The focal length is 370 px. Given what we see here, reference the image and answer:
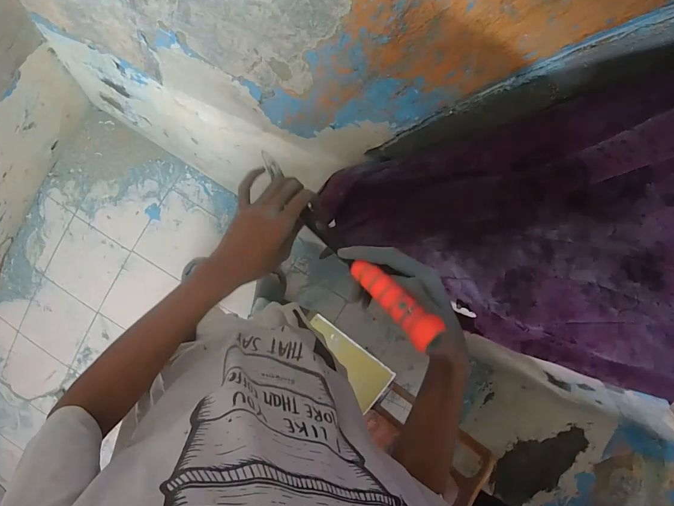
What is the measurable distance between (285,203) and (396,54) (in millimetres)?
216

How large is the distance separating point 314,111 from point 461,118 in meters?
0.239

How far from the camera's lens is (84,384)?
307mm

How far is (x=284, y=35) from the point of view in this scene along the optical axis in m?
0.377

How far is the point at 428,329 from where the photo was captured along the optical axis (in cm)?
30.0

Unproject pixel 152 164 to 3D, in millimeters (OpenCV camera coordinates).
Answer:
(-729, -366, 1323)

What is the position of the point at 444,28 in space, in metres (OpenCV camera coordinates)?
(0.099, -0.188, 0.263)

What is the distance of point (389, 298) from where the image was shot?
1.087 ft

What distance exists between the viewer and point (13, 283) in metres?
1.091

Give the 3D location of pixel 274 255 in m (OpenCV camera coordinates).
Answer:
(-0.072, 0.003, 0.425)

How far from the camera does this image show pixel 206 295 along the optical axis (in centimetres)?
40.0

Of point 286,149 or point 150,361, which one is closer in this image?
point 150,361

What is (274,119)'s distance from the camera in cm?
60.2

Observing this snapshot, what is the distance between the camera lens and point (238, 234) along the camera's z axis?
41.1 centimetres

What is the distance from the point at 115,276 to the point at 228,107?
3.268 ft

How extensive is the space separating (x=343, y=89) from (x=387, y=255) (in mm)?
221

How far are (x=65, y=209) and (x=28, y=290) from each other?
15.38 inches

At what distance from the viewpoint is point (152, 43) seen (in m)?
0.510

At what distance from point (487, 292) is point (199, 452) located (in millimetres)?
640
